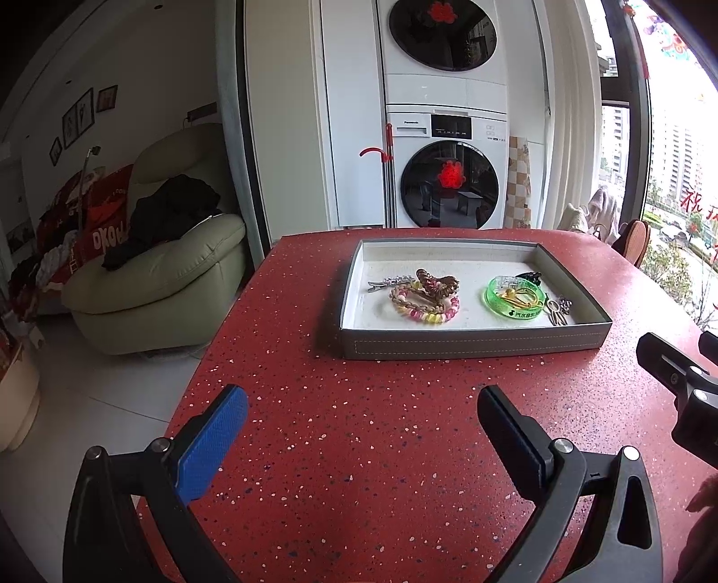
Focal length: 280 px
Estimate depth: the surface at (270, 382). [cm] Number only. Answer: 23.9
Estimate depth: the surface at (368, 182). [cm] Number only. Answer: 123.7
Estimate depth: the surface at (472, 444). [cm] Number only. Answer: 17.1
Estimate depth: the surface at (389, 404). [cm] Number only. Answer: 21.1
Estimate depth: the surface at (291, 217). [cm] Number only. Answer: 103.3
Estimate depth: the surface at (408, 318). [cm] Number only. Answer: 29.4
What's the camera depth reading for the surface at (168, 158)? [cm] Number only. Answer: 106.6
